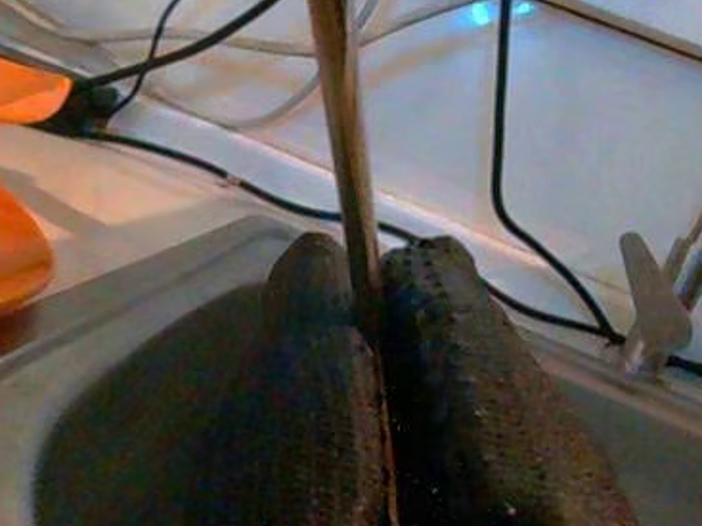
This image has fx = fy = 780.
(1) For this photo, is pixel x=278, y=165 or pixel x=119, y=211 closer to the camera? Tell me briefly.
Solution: Between pixel x=278, y=165 and pixel x=119, y=211, the one closer to the camera is pixel x=119, y=211.
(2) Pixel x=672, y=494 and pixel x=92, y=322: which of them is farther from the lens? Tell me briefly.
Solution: Between pixel x=92, y=322 and pixel x=672, y=494, the one that lies farther from the camera is pixel x=672, y=494.
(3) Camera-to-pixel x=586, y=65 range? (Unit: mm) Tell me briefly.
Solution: From the viewpoint of this photo, pixel x=586, y=65 is 510 mm away.
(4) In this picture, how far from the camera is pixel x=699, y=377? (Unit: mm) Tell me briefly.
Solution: The depth of pixel x=699, y=377 is 535 mm.
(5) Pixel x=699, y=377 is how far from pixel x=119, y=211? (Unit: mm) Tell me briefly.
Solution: A straight line from pixel x=119, y=211 to pixel x=699, y=377 would be 397 mm long.
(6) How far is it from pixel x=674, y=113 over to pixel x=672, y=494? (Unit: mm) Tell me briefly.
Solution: Pixel x=672, y=494 lies at a distance from pixel x=674, y=113 of about 238 mm.
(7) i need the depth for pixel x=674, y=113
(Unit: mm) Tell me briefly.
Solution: The estimated depth of pixel x=674, y=113 from the camera is 506 mm.
